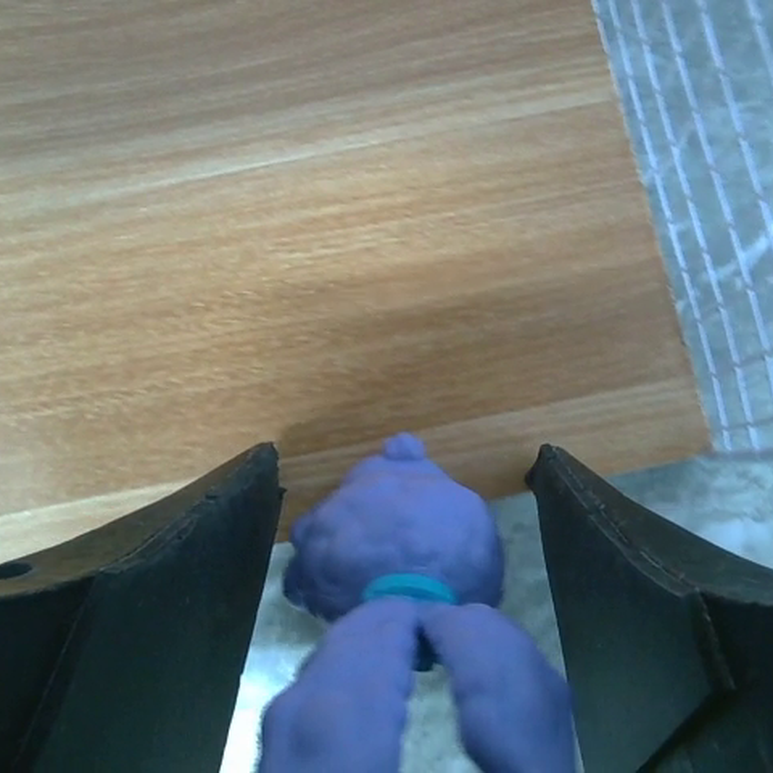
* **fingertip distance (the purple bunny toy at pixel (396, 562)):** 3.0 cm
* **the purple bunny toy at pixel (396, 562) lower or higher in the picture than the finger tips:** lower
